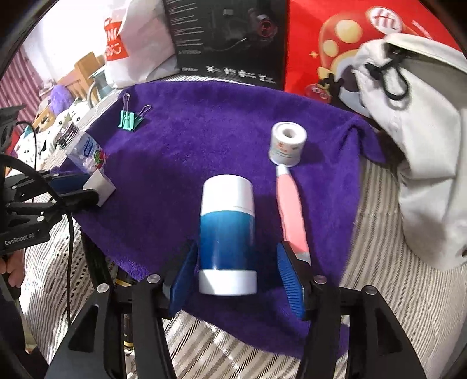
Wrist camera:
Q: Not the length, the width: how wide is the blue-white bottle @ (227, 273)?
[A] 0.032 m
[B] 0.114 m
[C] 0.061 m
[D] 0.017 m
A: A
